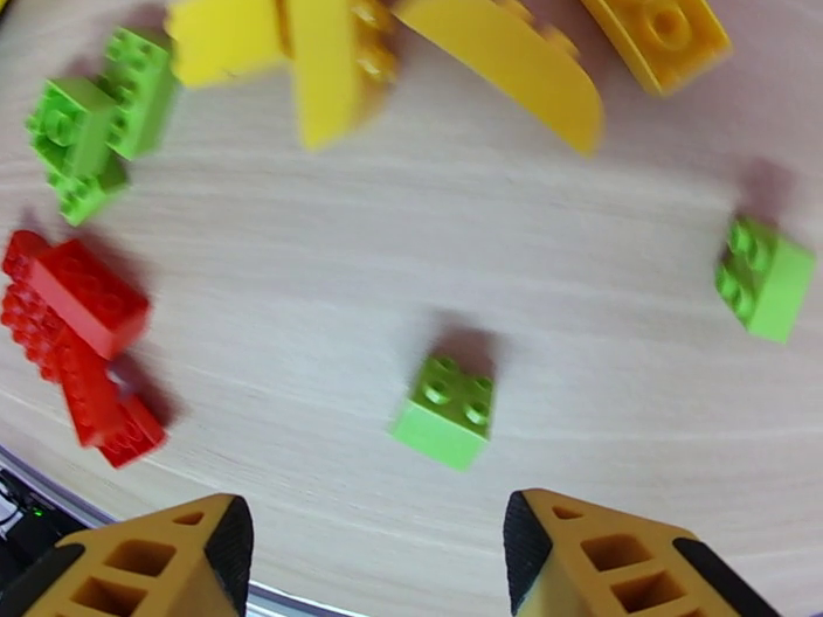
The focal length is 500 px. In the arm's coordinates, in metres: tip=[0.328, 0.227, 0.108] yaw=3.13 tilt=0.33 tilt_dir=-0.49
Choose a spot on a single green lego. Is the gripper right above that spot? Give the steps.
Single green lego: pixel (448, 411)
Spot straight below the gripper: (457, 324)
Offset right in the image: about 0.002 m
Offset up in the image: about -0.019 m
Image right, in the arm's axes = (cos(yaw), sin(yaw)) = (cos(3.13), sin(3.13)) = (-1.000, 0.012)
Image up, in the arm's axes = (-sin(yaw), cos(yaw)) = (-0.012, -1.000)
Move = offset right * image right + offset up * image up = 0.002 * (-1.000, 0.012) + (-0.019) * (-0.012, -1.000) = (-0.002, 0.019) m
Target = tip + move = (0.328, 0.227) + (-0.002, 0.019) = (0.326, 0.246) m
Length of the move = sqrt((-0.002)^2 + 0.019^2) = 0.019 m
Lined up (within 0.02 m)? 0.019 < 0.02, so yes
